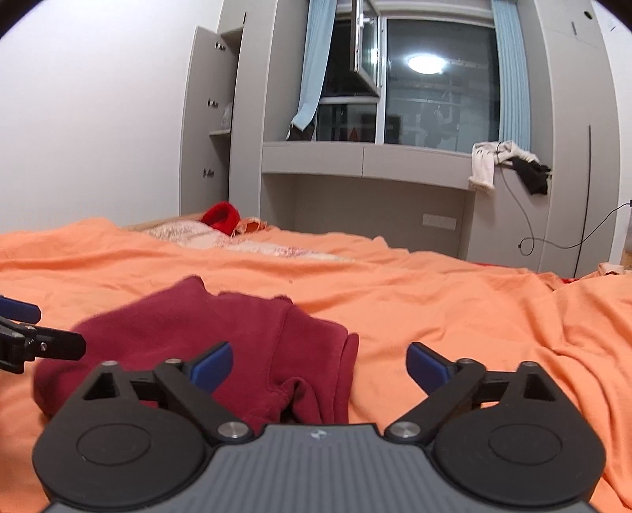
> Of pixel column 367, row 222 and pixel column 162, row 60, which has the smaller depth?
pixel column 162, row 60
> Of pixel column 169, row 284 and pixel column 247, row 91, which has the smaller depth?
pixel column 169, row 284
> Of pixel column 465, row 111 and pixel column 121, row 96, which has the smaller depth?
pixel column 121, row 96
> For this image, determine the depth of pixel column 538, row 208.
133 cm
> distance from pixel column 162, row 60 to pixel column 247, row 91?
71 cm
